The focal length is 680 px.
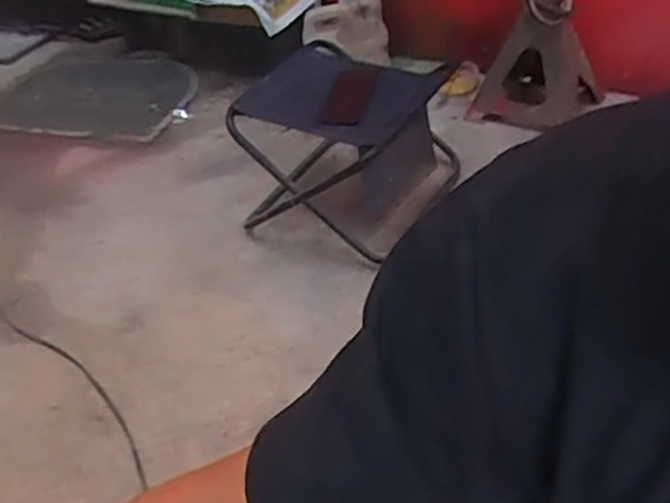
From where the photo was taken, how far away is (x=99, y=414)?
103.7cm

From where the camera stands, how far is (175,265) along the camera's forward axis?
50.61 inches

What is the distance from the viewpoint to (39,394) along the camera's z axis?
1066 millimetres

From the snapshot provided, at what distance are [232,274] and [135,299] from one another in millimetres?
179

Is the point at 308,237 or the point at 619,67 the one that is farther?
the point at 619,67

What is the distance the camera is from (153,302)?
122.6 cm

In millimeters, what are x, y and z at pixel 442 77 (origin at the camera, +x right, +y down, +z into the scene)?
(198, -320, 1242)

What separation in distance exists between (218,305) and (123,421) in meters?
0.263

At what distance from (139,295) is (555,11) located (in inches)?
39.03

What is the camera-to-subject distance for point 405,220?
1.301m

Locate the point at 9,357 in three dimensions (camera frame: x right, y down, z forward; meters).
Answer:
(-0.542, 0.176, 1.122)

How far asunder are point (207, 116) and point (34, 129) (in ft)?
1.421

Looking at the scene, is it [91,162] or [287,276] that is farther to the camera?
[91,162]

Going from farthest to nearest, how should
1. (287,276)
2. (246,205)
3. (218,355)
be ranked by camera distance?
(246,205)
(287,276)
(218,355)

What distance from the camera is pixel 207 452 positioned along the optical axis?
3.245 ft

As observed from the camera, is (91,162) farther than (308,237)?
Yes

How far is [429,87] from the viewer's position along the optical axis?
3.923 feet

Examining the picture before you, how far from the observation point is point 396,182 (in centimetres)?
124.3

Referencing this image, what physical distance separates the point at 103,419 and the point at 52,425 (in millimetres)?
80

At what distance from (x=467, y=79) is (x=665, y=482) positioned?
154.8cm

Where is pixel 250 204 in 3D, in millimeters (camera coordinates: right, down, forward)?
(-176, -99, 1416)

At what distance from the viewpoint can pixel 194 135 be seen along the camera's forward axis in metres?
1.571

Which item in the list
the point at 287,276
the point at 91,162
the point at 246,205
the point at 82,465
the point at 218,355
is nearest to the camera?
the point at 82,465
